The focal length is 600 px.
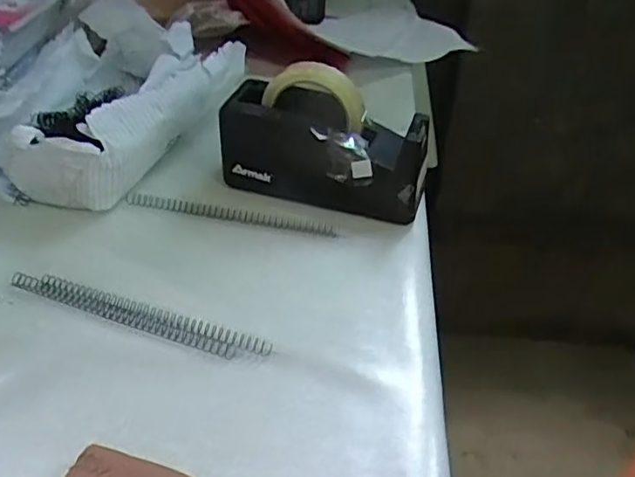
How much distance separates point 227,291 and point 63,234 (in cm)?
17.6

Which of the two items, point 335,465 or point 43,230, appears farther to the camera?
point 43,230

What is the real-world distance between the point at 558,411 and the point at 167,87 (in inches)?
49.49

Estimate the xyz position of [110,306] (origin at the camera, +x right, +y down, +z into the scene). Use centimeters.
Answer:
(-17.1, 5.6, 49.7)

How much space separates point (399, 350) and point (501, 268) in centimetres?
108.2

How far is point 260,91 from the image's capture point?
62.5cm

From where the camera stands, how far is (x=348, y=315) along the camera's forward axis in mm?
508

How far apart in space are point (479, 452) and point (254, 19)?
1.039 metres

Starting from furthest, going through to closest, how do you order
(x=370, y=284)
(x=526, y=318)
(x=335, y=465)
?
1. (x=526, y=318)
2. (x=370, y=284)
3. (x=335, y=465)

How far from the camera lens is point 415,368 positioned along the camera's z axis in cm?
46.8

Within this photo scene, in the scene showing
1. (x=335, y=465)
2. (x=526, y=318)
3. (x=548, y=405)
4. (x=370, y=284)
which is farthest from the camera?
(x=526, y=318)

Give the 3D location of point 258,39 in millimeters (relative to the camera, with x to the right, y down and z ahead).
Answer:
(-88, -298, 904)

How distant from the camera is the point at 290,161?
59.0 centimetres

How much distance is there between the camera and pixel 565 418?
4.741ft

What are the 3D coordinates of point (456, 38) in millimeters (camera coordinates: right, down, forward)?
(201, -290, 866)

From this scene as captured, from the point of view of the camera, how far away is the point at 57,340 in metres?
0.475

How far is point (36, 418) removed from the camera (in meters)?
0.429

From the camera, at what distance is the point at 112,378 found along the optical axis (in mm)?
450

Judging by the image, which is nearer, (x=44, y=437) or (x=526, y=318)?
(x=44, y=437)

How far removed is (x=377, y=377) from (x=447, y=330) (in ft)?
3.855

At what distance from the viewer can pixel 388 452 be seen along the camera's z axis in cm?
41.0

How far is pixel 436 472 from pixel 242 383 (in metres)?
0.152

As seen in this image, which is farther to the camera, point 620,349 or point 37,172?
point 620,349
